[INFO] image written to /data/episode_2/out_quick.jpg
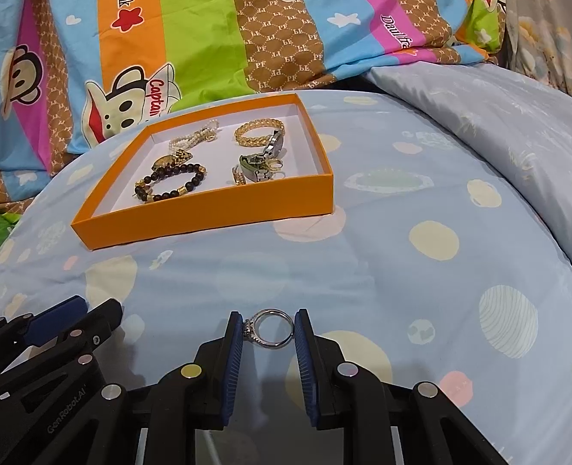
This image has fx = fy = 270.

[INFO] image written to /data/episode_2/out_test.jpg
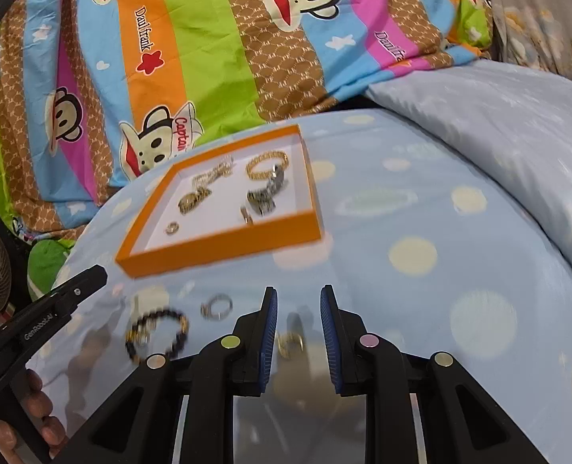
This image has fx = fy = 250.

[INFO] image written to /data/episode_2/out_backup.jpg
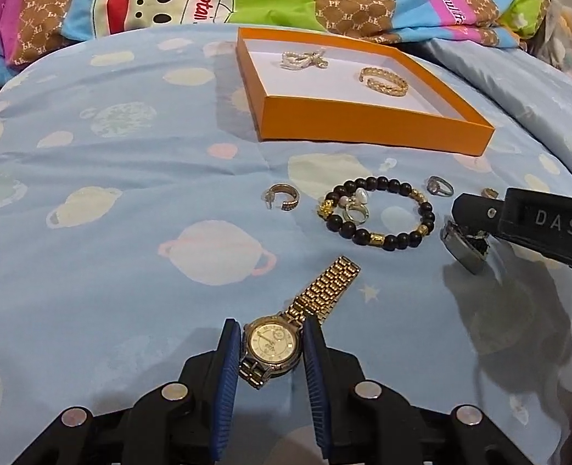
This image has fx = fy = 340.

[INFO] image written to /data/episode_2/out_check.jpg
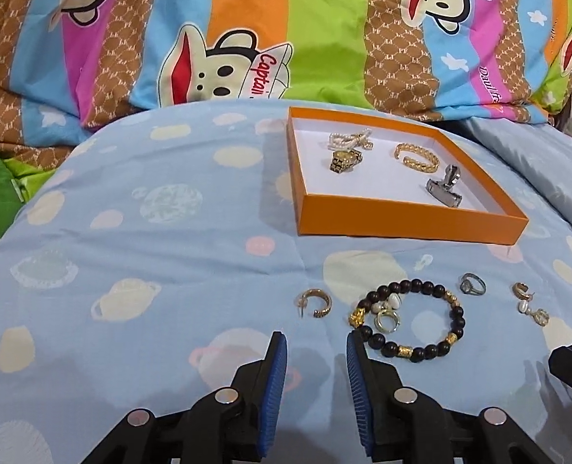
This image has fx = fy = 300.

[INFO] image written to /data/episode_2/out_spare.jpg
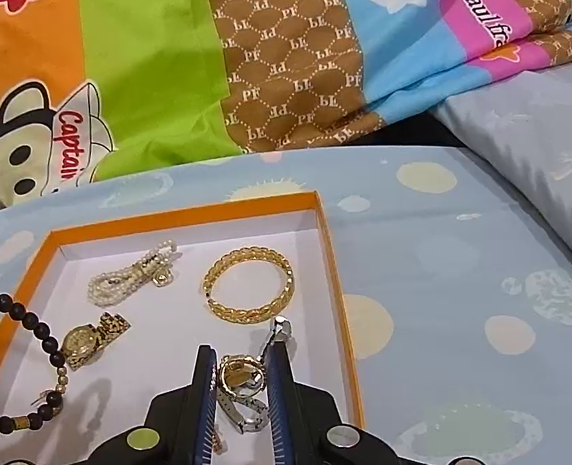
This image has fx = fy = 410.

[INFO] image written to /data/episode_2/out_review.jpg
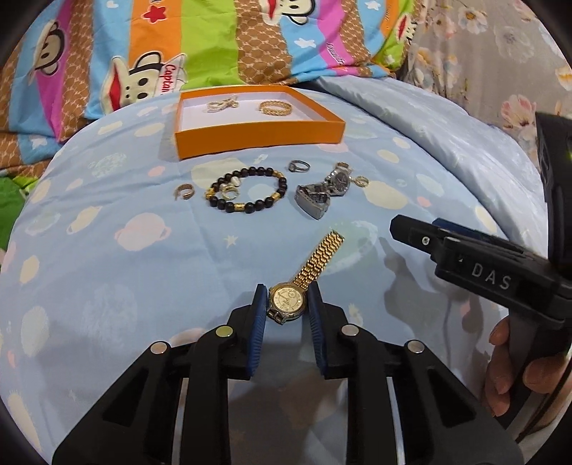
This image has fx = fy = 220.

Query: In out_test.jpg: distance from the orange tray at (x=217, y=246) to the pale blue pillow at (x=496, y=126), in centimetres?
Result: 33.0 cm
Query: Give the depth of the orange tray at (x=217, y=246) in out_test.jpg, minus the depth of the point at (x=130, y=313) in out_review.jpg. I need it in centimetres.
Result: 8.9 cm
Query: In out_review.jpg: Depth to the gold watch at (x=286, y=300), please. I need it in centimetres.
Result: 12.2 cm
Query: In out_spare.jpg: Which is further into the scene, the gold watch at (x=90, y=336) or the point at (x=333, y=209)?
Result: the point at (x=333, y=209)
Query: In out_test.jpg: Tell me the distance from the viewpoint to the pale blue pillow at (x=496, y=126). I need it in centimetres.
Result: 19.0 cm
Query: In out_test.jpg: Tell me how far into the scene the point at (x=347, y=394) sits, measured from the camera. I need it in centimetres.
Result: 6.1 cm
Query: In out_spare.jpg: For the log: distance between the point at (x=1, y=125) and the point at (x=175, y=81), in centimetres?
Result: 20.5 cm
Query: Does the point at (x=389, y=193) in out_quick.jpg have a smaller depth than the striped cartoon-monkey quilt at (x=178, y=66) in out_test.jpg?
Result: yes
